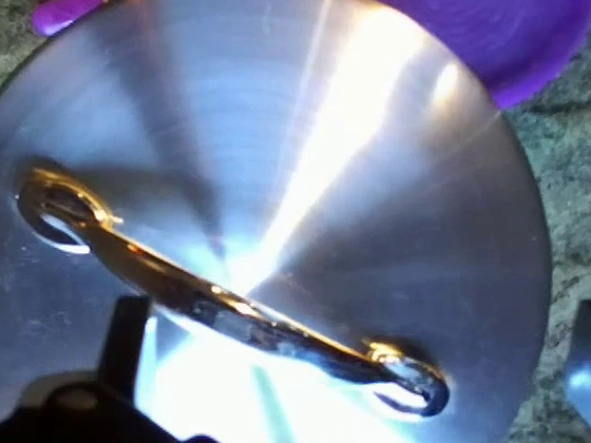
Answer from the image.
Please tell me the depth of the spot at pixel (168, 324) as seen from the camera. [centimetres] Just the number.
22.8
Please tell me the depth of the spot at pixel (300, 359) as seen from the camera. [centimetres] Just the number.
21.5
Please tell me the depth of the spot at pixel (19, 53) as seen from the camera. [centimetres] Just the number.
54.2
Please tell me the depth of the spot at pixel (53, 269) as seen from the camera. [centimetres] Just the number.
22.5
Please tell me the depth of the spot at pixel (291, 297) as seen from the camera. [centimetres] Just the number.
22.9
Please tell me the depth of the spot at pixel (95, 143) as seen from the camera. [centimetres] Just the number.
22.0
